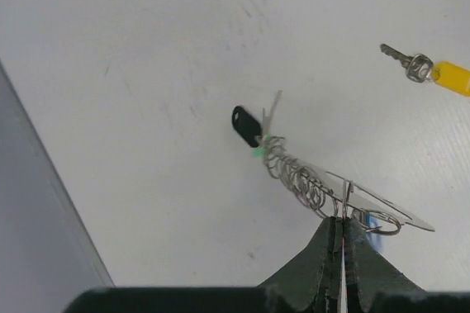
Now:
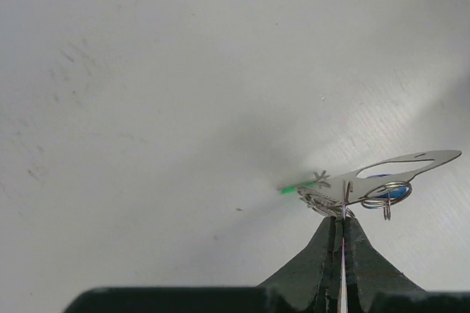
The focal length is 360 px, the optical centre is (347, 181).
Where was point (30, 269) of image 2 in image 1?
[173, 191]
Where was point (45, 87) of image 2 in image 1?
[221, 36]
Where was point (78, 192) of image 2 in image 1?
[225, 135]
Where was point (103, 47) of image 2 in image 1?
[278, 8]
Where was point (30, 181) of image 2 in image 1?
[191, 116]
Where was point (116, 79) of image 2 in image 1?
[281, 40]
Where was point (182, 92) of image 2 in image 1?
[336, 63]
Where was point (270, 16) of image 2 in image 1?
[440, 6]
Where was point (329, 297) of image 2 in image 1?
on the gripper
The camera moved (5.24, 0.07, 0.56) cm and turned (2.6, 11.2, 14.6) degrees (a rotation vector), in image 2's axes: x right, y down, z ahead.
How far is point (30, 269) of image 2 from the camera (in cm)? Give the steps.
Match in image 1: (173, 191)
Lens distortion: too large to triangulate
Depth ≈ 33.4 cm
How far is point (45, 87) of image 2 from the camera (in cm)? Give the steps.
Match in image 1: (221, 36)
Lens distortion: too large to triangulate
Depth ≈ 32.6 cm
